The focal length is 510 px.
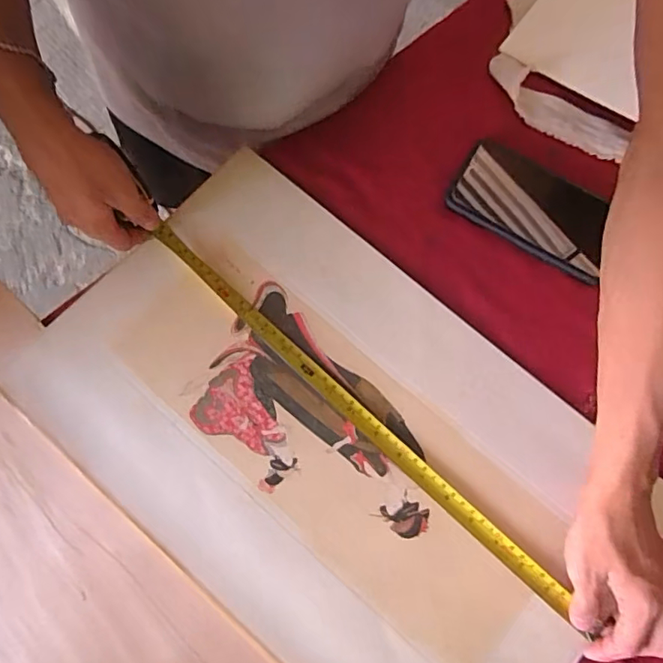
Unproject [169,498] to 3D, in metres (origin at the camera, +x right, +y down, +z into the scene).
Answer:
(-0.129, 0.134, 0.401)

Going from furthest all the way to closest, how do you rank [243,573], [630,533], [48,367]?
[48,367] → [243,573] → [630,533]

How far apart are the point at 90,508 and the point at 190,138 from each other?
0.362 metres

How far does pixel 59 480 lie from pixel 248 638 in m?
0.195

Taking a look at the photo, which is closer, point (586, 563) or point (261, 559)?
point (586, 563)

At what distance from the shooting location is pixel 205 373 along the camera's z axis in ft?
1.425

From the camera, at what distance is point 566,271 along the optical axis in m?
0.466

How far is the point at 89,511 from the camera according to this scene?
40.0cm

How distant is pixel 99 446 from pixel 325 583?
0.212m

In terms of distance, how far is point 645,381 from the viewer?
0.327 metres

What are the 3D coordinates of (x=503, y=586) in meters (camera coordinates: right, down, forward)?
(0.136, 0.201, 0.392)

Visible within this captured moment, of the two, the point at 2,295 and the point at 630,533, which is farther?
the point at 2,295

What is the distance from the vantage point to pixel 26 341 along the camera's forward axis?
1.435ft

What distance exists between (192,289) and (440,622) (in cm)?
33.9

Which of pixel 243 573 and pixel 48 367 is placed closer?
pixel 243 573

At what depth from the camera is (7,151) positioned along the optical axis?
1.425m

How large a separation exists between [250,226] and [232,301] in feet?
0.248

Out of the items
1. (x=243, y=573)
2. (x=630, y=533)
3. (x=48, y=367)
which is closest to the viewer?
(x=630, y=533)

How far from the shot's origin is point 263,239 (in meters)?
0.478

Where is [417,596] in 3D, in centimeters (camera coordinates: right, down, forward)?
(6.7, 20.7, 38.8)

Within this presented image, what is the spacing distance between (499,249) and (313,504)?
0.284 meters

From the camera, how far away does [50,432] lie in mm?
414

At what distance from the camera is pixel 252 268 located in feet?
1.532
